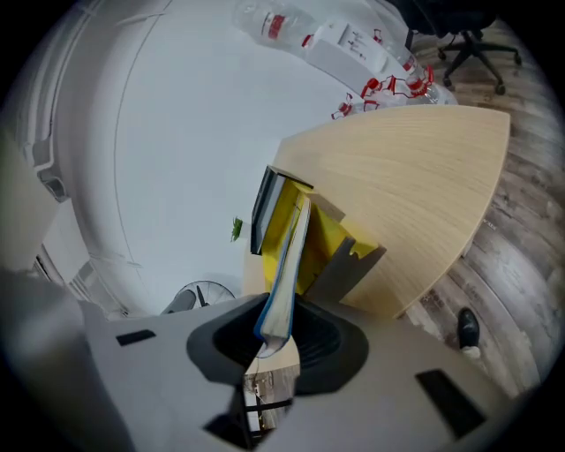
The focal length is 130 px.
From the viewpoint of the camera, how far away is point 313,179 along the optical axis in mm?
270

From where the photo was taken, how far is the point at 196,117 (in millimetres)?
631

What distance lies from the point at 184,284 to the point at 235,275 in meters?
0.722

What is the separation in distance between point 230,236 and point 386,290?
119.4cm

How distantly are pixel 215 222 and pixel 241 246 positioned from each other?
0.336 metres

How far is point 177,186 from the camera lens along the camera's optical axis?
84.1cm

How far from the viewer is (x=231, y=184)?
0.923 m

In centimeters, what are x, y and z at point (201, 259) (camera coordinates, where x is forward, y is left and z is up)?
(124.1, 82.8, -31.5)

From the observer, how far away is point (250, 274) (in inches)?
27.40

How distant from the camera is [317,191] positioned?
24.7 cm

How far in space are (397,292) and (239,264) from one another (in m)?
1.417

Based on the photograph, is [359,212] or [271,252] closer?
[359,212]

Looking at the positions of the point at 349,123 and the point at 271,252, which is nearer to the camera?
the point at 349,123

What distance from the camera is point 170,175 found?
0.785 m

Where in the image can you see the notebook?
(289,253)

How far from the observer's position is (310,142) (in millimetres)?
332

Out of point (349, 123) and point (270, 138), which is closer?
point (349, 123)

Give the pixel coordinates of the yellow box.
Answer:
(322,237)

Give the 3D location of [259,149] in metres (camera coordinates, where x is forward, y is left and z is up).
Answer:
(0.825, 0.156, 0.547)
